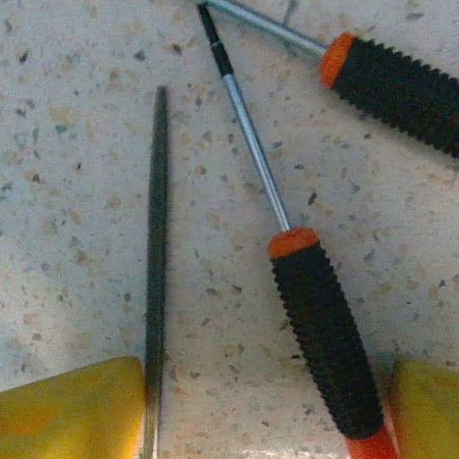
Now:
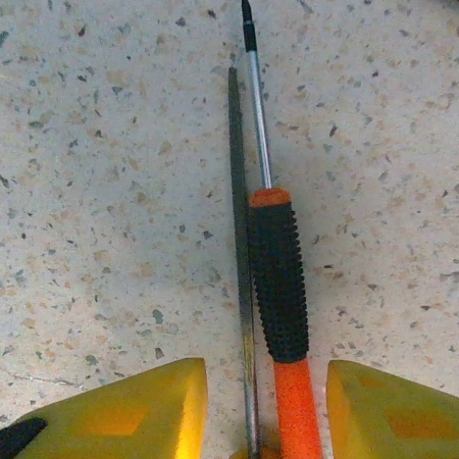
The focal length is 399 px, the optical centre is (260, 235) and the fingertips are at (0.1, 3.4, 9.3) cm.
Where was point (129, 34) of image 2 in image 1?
[78, 64]
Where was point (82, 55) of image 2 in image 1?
[22, 85]
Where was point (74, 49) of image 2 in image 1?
[14, 77]
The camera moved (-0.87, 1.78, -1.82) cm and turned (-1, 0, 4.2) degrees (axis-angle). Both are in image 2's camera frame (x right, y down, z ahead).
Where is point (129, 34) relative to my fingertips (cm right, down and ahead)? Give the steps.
Match in image 1: (78, 64)
Lens distortion: small
With the camera's turn undone = (78, 64) rotated by (1, 0, -4.2) degrees = (64, 70)
Parallax in x = 64 - 129 = -65 px
Pixels from centre = 64 - 260 = -196 px
Depth = (focal length × move right - pixels from centre × move ahead) / parallax = (399 × (-0.87) - (-196) × (-1.82)) / (-65) = (-347.13 - 356.72) / (-65) = -703.85 / (-65) = 10.8 cm
Right of the camera = (x - centre x) × depth / focal length = (129 - 260) × 10.8 / 399 = -3.5 cm
Down from the camera = (y - centre y) × depth / focal length = (34 - 235) × 10.8 / 399 = -5.4 cm
Offset = (right, down, depth) - fingertips = (-3.5, -5.4, 10.8) - (0.1, 3.4, 9.3) = (-3.6, -8.8, 1.5) cm
Would closing now pinch that exact spot? no
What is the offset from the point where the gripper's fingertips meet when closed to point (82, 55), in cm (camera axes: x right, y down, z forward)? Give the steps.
Match in image 1: (22, 85)
Lens distortion: small
With the camera's turn undone = (22, 85) rotated by (1, 0, -4.2) degrees = (10, 95)
Parallax in x = 10 - 82 = -72 px
Pixels from centre = 10 - 260 = -250 px
Depth = (focal length × move right - pixels from centre × move ahead) / parallax = (399 × (-0.87) - (-250) × (-1.82)) / (-72) = (-347.13 - 455) / (-72) = -802.13 / (-72) = 11.1 cm
Right of the camera = (x - centre x) × depth / focal length = (82 - 260) × 11.1 / 399 = -5.0 cm
Down from the camera = (y - centre y) × depth / focal length = (55 - 235) × 11.1 / 399 = -5.0 cm
Offset = (right, down, depth) - fingertips = (-5.0, -5.0, 11.1) - (0.1, 3.4, 9.3) = (-5.1, -8.4, 1.8) cm
Would closing now pinch that exact spot? no
